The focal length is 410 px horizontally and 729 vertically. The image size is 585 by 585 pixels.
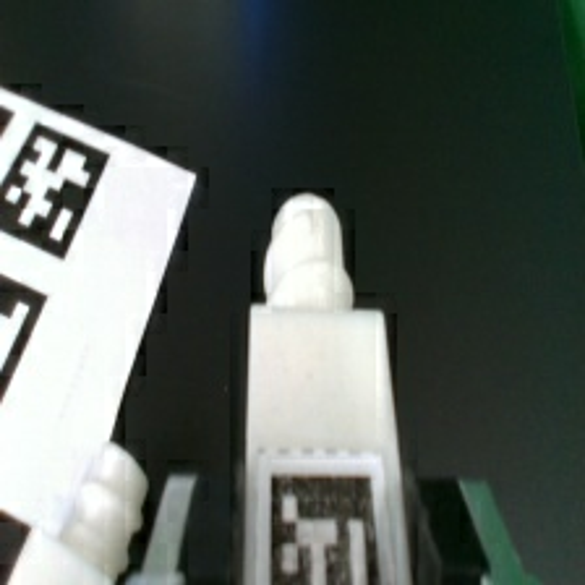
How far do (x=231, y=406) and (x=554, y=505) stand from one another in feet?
0.512

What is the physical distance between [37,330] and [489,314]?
23.4 centimetres

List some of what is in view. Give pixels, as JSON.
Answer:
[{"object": "rounded peg", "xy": [306, 254]}, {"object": "black-and-white tag", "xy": [314, 528]}]

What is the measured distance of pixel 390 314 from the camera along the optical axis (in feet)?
0.740

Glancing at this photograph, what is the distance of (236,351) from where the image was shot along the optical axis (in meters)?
0.206

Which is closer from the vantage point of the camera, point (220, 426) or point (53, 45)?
point (220, 426)

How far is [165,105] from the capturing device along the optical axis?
263mm

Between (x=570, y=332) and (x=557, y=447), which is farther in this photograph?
(x=570, y=332)

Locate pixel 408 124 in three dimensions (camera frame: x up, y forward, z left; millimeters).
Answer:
(64, 286, -78)

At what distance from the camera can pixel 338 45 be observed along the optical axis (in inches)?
12.18

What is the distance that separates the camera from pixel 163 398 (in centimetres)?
19.2

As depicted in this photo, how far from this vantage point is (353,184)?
0.259m

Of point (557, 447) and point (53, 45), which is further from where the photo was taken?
point (53, 45)

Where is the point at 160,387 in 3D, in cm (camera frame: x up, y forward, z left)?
(-2.6, 19.4, 6.4)

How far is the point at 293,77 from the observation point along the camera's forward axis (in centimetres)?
28.9

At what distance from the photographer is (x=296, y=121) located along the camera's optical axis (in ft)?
0.894

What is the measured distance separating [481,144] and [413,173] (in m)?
0.058
